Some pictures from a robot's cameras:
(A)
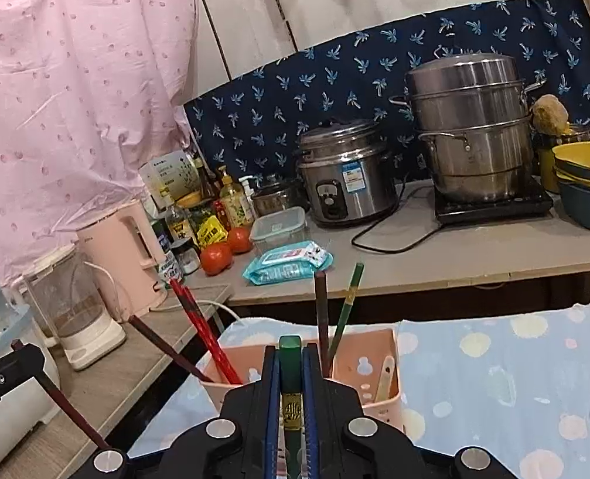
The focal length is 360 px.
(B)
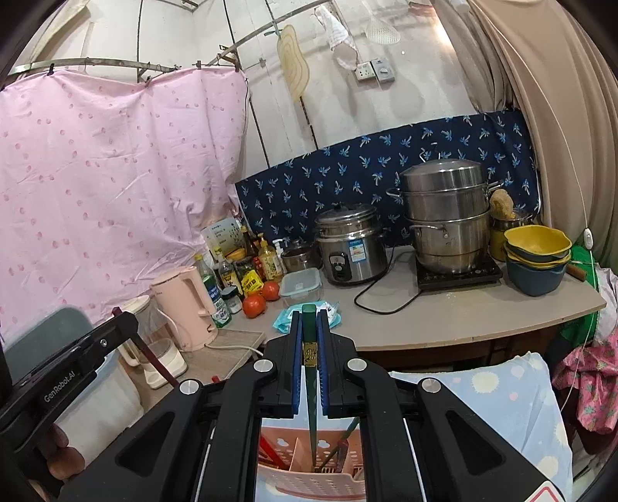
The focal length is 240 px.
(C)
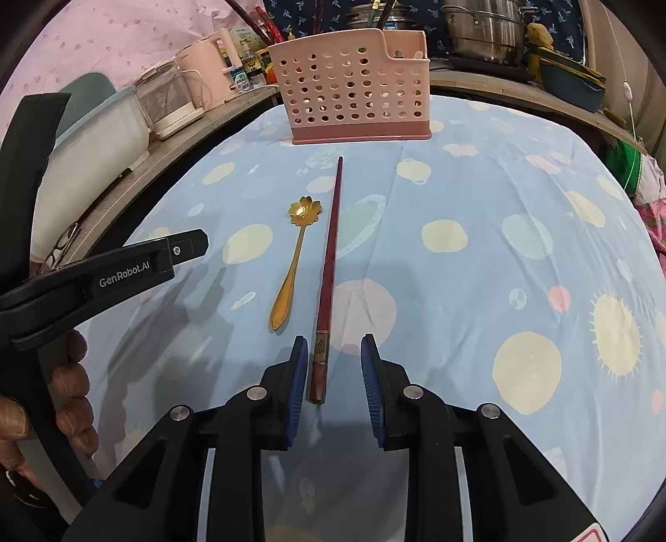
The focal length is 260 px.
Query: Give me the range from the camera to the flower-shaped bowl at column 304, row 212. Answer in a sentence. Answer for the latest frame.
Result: The camera is separated from the flower-shaped bowl at column 304, row 212 by 20.6 centimetres.
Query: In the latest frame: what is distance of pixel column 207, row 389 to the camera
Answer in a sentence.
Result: Along the camera's viewing axis, pixel column 207, row 389 is 13.8 centimetres out.
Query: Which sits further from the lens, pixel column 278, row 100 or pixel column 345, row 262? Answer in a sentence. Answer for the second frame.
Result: Between pixel column 278, row 100 and pixel column 345, row 262, the one that lies farther from the camera is pixel column 278, row 100.
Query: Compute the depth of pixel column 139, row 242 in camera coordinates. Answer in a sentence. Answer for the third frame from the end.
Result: Looking through the camera, pixel column 139, row 242 is about 78.3 centimetres away.
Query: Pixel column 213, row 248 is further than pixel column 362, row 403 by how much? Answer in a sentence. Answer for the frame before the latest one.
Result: The extra depth of pixel column 213, row 248 over pixel column 362, row 403 is 101.5 centimetres.
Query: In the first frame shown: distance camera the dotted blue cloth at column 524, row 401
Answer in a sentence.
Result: The dotted blue cloth at column 524, row 401 lies at roughly 33.3 centimetres from the camera.
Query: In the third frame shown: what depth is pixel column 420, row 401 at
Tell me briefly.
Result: The camera depth at pixel column 420, row 401 is 7.2 centimetres.
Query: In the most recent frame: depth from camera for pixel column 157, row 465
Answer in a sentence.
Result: In camera coordinates, pixel column 157, row 465 has a depth of 4.5 centimetres.
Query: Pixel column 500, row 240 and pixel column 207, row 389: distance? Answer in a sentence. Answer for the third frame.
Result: Measured point to point, pixel column 500, row 240 and pixel column 207, row 389 are 22.4 centimetres apart.
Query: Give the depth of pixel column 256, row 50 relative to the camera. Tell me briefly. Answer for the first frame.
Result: The depth of pixel column 256, row 50 is 122.7 centimetres.
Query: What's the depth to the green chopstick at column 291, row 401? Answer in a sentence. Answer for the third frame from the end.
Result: The green chopstick at column 291, row 401 has a depth from the camera of 11.6 centimetres.
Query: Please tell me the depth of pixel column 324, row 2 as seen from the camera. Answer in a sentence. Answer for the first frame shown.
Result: From where the picture was taken, pixel column 324, row 2 is about 107.4 centimetres away.
